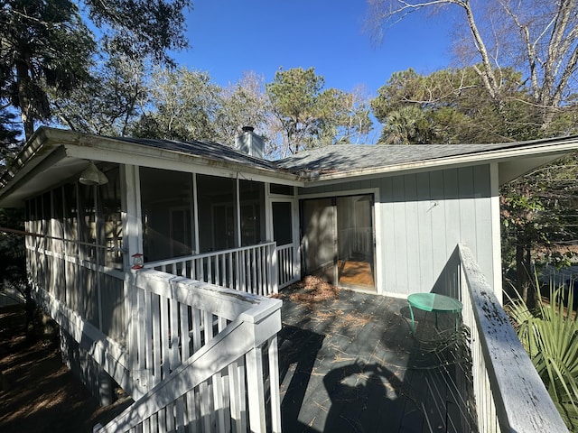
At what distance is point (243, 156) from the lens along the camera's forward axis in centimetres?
598

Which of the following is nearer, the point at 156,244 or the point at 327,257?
the point at 156,244

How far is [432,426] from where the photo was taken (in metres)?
1.95

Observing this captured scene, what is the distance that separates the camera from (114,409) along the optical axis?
4.27m

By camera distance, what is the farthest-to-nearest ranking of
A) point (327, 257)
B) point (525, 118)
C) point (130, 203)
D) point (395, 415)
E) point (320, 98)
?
point (320, 98)
point (525, 118)
point (327, 257)
point (130, 203)
point (395, 415)

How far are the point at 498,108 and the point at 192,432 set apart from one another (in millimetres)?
10602

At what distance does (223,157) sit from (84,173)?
2042mm

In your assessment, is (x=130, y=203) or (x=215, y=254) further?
(x=215, y=254)

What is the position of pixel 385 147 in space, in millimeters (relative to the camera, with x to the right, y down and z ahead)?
(2552, -1833, 6680)

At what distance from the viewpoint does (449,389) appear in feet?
7.63

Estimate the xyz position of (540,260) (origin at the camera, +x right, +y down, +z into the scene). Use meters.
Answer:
(6.95, 1.21, 6.96)

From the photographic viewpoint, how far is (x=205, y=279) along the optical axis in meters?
4.05

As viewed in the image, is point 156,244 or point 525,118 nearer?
point 156,244

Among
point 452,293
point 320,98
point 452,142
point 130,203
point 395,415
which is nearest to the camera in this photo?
point 395,415

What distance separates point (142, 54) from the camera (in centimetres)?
784

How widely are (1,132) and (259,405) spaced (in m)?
15.7

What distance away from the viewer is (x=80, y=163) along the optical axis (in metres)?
3.01

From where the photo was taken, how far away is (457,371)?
7.84 feet

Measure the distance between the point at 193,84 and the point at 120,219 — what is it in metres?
15.6

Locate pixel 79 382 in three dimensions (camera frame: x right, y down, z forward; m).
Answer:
(-4.57, 3.64, 5.50)

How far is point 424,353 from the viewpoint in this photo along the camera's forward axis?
9.46 ft

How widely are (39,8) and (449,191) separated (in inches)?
421

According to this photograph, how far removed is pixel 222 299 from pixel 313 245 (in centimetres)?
450
